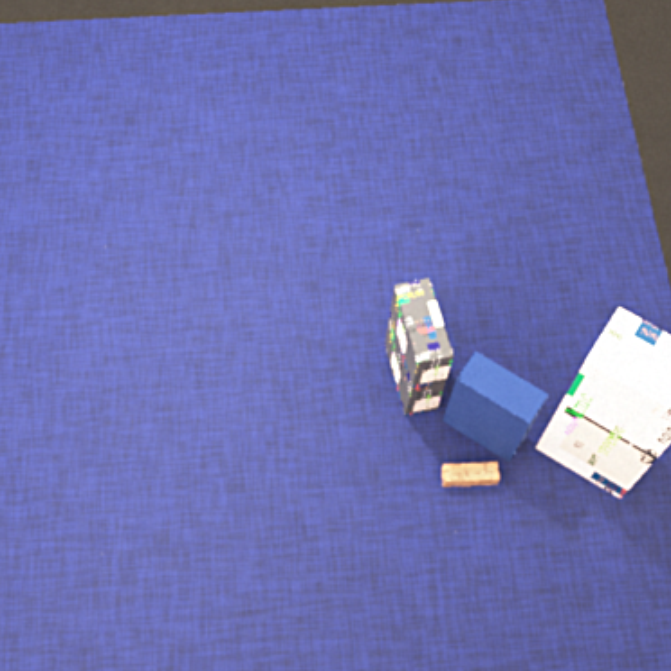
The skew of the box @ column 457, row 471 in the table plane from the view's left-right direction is 3°.
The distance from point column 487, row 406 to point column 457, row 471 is 0.082 m.
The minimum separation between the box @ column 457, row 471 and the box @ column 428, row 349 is 0.062 m.
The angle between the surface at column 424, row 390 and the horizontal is 90°.
